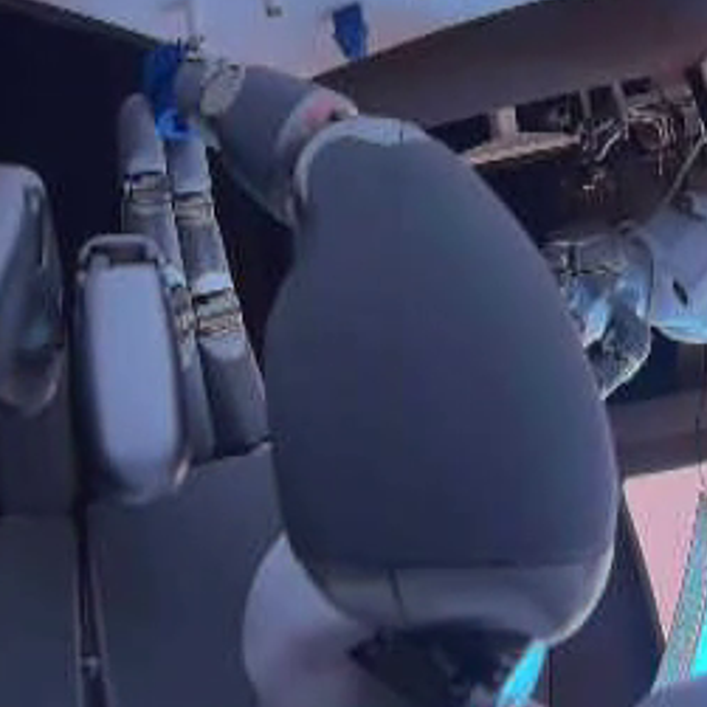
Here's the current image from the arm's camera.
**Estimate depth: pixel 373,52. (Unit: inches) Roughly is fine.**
About 10 in.

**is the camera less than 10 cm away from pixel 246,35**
No.

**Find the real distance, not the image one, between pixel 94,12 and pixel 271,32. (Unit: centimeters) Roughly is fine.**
11 cm or so.

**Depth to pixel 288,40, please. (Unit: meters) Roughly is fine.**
Looks like 0.20 m.

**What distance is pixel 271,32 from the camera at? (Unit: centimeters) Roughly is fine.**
Approximately 18 cm.

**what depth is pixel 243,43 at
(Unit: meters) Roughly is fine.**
About 0.19 m from the camera.

